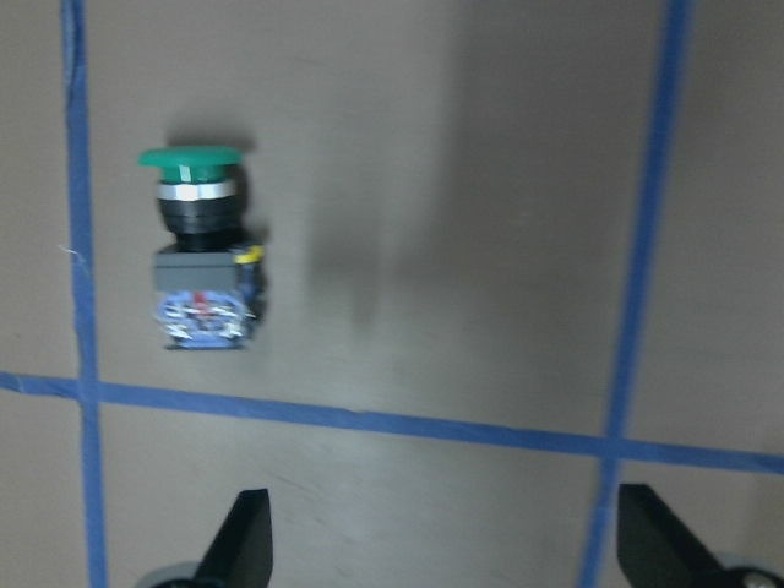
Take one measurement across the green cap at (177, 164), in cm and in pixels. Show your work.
Actual span ≈ 3.3 cm
Endpoints: (140, 164), (232, 164)
Apparent span = 232 - 140 = 92 px
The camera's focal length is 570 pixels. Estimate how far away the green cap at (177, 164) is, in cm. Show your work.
Distance from the camera = focal length * actual span / apparent span = 570 * 3.3 / 92 = 20.4 cm
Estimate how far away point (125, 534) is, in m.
0.260
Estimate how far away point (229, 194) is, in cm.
21.9
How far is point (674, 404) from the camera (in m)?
0.236
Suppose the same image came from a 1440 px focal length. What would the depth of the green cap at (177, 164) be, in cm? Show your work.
Distance from the camera = focal length * actual span / apparent span = 1440 * 3.3 / 92 = 51.7 cm
